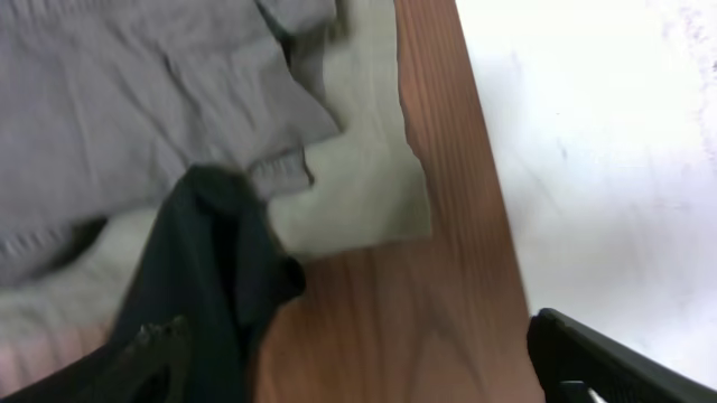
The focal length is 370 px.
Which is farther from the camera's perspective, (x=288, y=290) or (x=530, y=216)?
(x=530, y=216)

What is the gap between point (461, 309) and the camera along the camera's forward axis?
0.276 metres

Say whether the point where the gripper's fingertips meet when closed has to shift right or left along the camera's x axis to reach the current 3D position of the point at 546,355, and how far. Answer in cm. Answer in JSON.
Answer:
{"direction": "right", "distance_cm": 4.6}

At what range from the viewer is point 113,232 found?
174mm

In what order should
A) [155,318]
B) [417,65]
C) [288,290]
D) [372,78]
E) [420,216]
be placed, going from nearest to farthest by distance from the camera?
[155,318] → [288,290] → [420,216] → [372,78] → [417,65]

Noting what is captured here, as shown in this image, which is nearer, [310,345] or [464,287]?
[310,345]

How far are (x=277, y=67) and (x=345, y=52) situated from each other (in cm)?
7.6

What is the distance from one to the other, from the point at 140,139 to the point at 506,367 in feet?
0.980

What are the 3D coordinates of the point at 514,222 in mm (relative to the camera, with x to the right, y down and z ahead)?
(126, 17, 298)

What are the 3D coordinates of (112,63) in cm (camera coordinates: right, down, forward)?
(-11.4, -6.4, 16.5)

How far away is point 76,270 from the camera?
0.167m

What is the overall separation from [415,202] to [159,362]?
16.6 cm

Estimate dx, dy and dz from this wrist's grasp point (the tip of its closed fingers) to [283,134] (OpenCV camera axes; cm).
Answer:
(-3.8, -6.8, 8.9)

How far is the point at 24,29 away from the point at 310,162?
0.454 feet

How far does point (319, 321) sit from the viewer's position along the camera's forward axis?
22.8 cm

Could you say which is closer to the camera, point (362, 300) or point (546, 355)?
point (546, 355)

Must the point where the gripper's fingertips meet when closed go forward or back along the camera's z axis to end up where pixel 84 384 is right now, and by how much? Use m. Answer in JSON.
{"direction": "back", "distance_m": 0.036}

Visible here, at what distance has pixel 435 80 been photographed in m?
0.283

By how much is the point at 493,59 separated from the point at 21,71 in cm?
28.7

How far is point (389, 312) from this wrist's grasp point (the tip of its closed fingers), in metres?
0.161

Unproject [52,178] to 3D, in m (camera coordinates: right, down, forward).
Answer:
(-0.130, -0.010, 0.151)

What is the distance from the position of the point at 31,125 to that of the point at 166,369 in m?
0.135

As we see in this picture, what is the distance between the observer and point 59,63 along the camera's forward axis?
15.8cm

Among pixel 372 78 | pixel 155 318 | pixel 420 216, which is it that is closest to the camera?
pixel 155 318

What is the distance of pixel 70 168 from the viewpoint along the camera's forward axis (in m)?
0.154

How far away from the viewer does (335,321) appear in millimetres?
232

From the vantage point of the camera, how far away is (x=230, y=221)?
18.4cm
